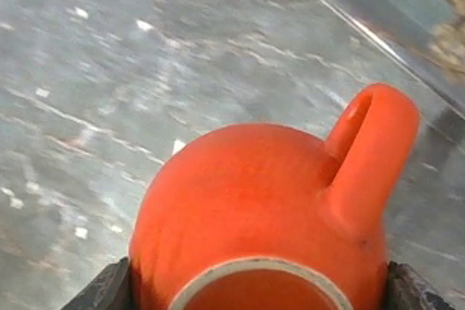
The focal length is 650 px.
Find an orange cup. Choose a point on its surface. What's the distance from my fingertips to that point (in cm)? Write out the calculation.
Where the fingertips would meet: pixel (263, 277), depth ≈ 15.0 cm
Orange cup: pixel (257, 253), depth ≈ 11.6 cm
Ahead = object depth - fingertip depth = 11.6 - 15.0 = -3.4 cm
Right of the fingertips ≈ -0.1 cm
Down from the fingertips ≈ -0.8 cm
Total distance = √(ahead² + right² + down²) = √((-3.4)² + (-0.1)² + (-0.8)²) = 3.5 cm
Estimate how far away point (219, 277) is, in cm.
11.6
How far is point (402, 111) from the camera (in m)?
0.138
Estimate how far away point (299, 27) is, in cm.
20.0
